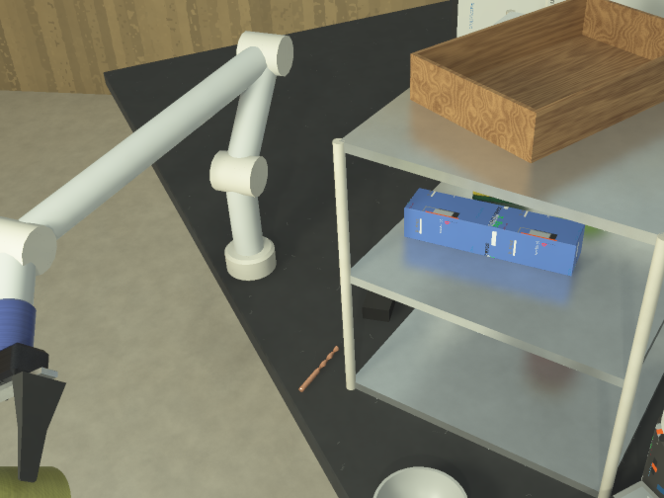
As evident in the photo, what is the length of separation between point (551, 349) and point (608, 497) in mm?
174

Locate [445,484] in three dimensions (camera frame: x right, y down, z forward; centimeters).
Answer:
(11.2, 23.3, 80.8)

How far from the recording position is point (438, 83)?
30.71 inches

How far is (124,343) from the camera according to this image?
232.9 cm

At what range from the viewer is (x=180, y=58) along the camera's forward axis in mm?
1756

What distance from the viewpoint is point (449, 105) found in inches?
30.66

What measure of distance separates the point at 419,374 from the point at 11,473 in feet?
1.468

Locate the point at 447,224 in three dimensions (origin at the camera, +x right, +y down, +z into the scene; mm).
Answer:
(123, -26, 868)

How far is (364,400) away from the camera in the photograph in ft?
3.075

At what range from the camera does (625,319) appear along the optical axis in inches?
30.60

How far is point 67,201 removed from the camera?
2.849 feet

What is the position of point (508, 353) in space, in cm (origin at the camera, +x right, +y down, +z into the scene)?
(21.1, 12.5, 97.2)

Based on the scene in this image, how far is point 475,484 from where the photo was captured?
83.5cm

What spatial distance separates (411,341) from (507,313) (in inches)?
8.77

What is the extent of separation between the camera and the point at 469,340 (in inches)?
39.11

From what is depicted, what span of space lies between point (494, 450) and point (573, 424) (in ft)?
0.303
